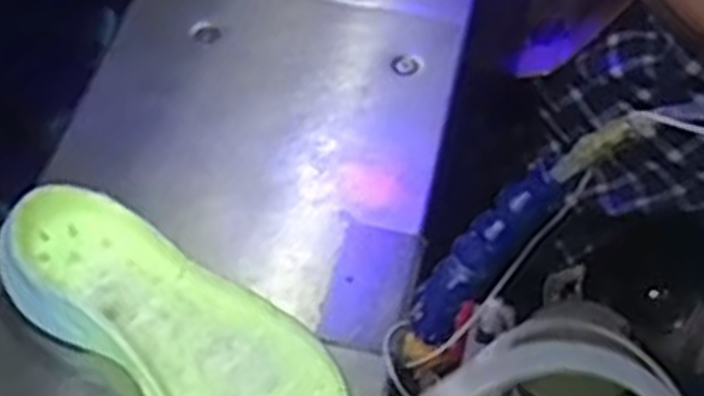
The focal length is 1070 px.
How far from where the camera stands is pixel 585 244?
46.69 inches

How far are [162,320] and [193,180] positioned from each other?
0.119 m

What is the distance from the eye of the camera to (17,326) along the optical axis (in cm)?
60.5

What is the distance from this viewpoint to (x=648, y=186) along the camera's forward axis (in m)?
0.979

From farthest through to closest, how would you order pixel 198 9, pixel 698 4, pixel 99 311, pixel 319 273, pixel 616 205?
pixel 616 205 > pixel 198 9 > pixel 698 4 > pixel 319 273 > pixel 99 311

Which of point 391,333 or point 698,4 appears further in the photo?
point 698,4

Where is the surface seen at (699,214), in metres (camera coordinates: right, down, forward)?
(0.313, 0.014, 0.960)

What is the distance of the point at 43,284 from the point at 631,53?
54.3 centimetres

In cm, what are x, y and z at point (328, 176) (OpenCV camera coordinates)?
(-1.5, -1.3, 68.3)

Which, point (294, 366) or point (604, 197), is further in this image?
point (604, 197)

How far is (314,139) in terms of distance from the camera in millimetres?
706

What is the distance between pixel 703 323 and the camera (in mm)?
1204

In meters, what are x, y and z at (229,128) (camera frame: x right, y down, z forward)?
(-0.080, -0.045, 0.710)

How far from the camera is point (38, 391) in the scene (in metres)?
0.585

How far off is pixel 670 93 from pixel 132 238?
1.614ft

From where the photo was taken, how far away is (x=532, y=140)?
1.105 m

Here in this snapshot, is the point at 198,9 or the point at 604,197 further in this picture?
the point at 604,197

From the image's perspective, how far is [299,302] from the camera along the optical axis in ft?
2.025

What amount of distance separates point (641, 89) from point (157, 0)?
16.03 inches

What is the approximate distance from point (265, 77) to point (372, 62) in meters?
0.076

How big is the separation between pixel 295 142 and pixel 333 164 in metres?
0.033

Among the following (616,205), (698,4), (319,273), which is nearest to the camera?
(319,273)

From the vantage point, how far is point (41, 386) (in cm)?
58.8
